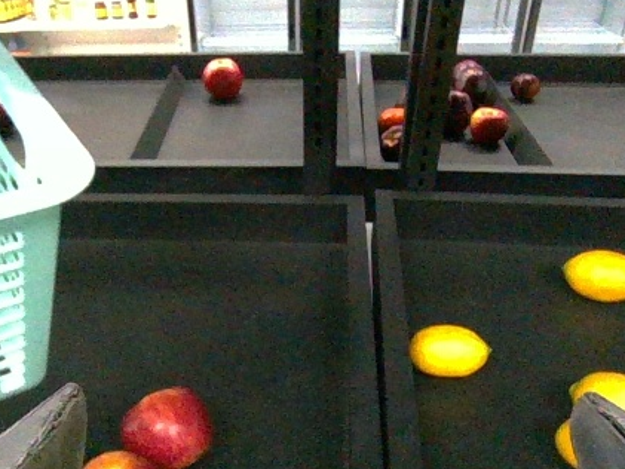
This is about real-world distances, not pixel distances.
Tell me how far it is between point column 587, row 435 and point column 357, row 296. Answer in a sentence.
Between point column 587, row 435 and point column 357, row 296, the distance is 24.1 inches.
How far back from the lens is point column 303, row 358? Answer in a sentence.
From the viewpoint of this photo, point column 303, row 358 is 27.2 inches away.
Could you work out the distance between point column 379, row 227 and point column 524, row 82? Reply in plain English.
Straight-line distance, point column 379, row 227 to point column 524, row 82: 31.0 inches.
